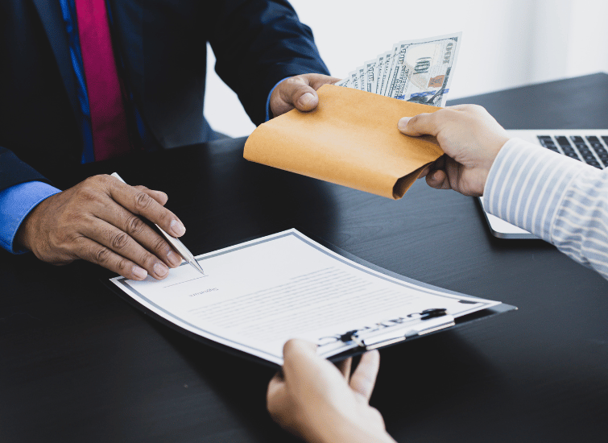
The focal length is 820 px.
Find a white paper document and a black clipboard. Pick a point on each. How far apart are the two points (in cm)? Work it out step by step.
White paper document: pixel (289, 297), depth: about 70.9 cm
Black clipboard: pixel (421, 325), depth: about 63.8 cm
Difference in the image plane: about 10.5 cm
Depth difference = 70.9 - 63.8 = 7.1 cm
Total distance = sqrt(difference in the image plane^2 + depth difference^2) = sqrt(10.5^2 + 7.1^2) = 12.7 cm
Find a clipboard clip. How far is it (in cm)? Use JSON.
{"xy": [403, 329], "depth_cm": 63.4}
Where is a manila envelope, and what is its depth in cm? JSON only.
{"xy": [348, 142], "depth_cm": 78.9}
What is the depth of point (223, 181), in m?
0.973
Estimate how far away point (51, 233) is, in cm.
81.5
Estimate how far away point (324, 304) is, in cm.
69.3
